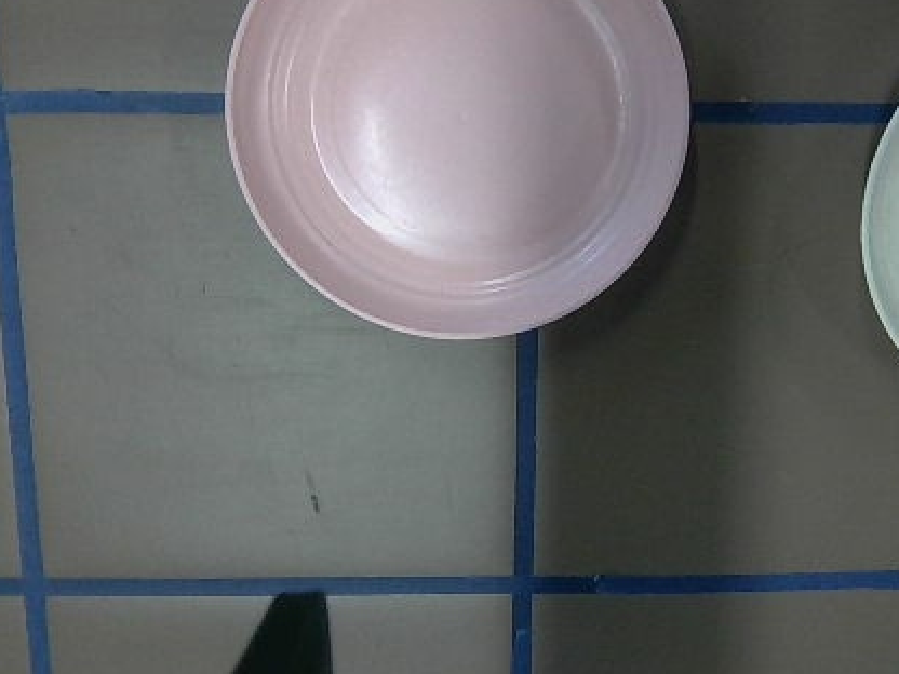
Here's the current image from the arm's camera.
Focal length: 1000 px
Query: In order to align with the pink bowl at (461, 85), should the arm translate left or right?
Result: left
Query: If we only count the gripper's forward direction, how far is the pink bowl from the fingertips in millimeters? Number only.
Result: 306
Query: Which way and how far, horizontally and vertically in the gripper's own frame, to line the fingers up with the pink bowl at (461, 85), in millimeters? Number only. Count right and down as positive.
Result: -53, -101
